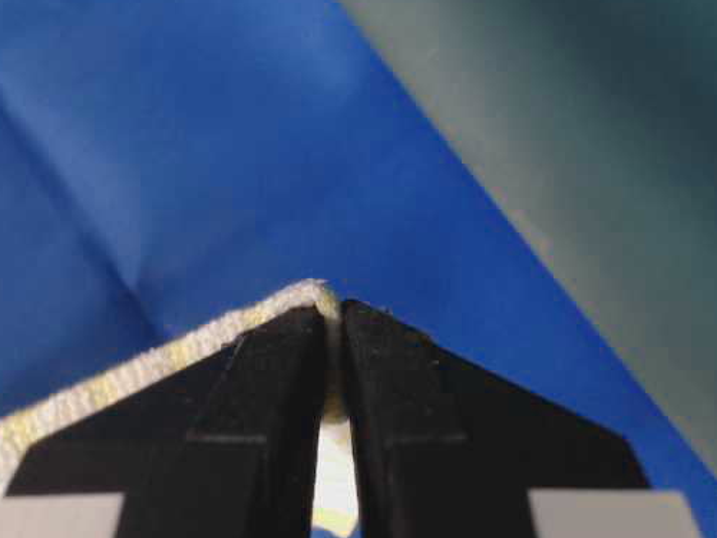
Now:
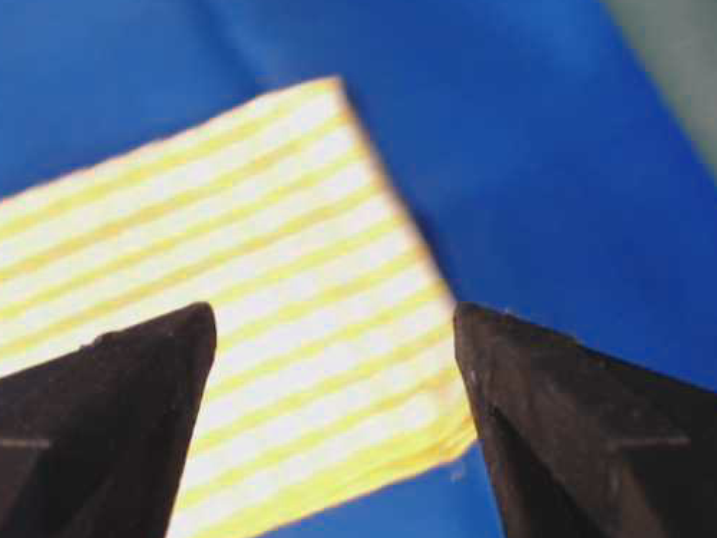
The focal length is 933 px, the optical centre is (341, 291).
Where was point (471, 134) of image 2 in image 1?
[221, 173]
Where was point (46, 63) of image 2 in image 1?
out of view
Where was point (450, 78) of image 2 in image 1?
[196, 122]
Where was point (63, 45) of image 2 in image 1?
out of view
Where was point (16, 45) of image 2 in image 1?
out of view
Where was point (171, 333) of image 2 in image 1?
on the gripper
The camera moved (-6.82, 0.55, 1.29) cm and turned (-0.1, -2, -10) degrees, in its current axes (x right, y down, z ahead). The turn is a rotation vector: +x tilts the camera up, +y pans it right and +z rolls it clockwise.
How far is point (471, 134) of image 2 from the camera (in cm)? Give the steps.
Match in image 1: (221, 173)
Lens distortion: small
Corrected for the turn = (221, 173) rotated by (0.1, 2, 10) degrees = (276, 156)
Parallax in x = 276 - 471 = -195 px
Pixels from centre = 276 - 341 = -65 px
Depth = (focal length * move right - pixels from centre * move ahead) / parallax = (933 * (-6.82) - (-65) * 1.29) / (-195) = (-6363.06 - (-83.85)) / (-195) = -6279.21 / (-195) = 32.2 cm
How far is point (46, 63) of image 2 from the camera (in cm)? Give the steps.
Match in image 1: out of view, so can't triangulate
Depth: about 33.5 cm
